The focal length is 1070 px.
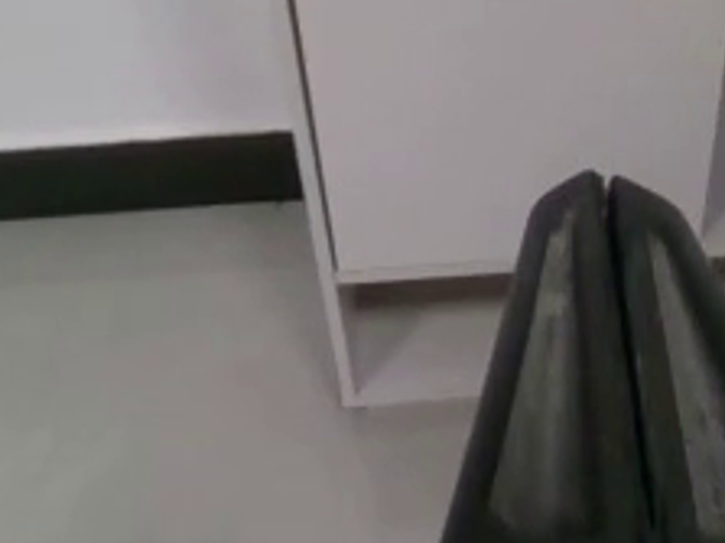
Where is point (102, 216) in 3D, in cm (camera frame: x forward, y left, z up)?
(104.0, 24.0, 5.3)

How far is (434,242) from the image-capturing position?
0.802 m

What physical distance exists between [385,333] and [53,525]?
0.284 metres

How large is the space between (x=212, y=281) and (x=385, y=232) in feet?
0.767

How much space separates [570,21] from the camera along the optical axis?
2.204 feet

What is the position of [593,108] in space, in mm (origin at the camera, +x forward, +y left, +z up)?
(719, -162, 114)

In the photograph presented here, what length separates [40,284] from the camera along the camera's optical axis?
0.982 metres

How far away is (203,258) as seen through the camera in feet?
3.247

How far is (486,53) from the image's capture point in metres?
0.691

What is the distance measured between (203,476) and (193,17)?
37.8 cm

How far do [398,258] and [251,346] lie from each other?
0.184m

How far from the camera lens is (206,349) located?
3.019 feet

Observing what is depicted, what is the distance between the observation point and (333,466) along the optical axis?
32.85 inches

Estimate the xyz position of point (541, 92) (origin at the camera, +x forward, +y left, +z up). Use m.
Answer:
(0.710, -0.123, 0.122)

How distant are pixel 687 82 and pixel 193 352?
0.466 metres

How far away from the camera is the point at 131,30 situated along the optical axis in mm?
919

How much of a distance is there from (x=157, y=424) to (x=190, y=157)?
0.257 metres

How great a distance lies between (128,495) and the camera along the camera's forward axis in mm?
832
